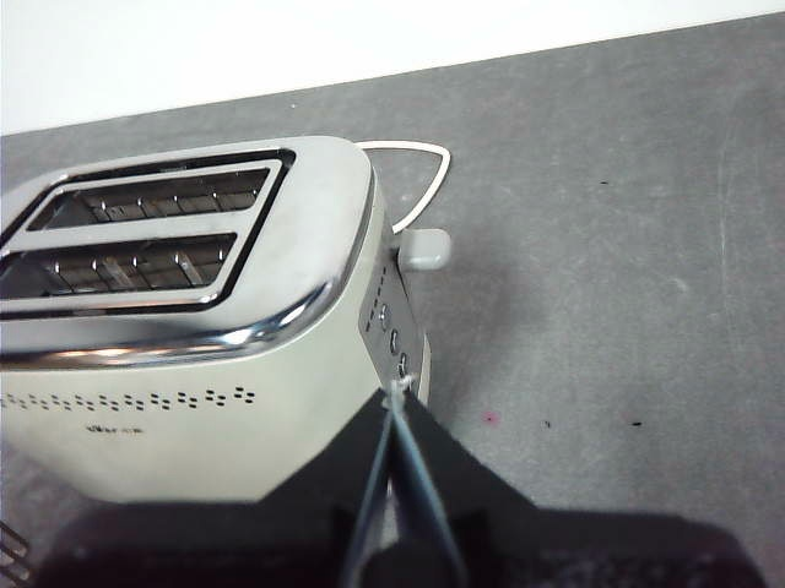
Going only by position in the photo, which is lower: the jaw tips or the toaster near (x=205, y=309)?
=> the jaw tips
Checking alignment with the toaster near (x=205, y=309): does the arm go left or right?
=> left
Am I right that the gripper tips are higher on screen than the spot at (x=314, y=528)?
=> yes
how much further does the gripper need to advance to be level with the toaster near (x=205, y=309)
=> 3.8 in
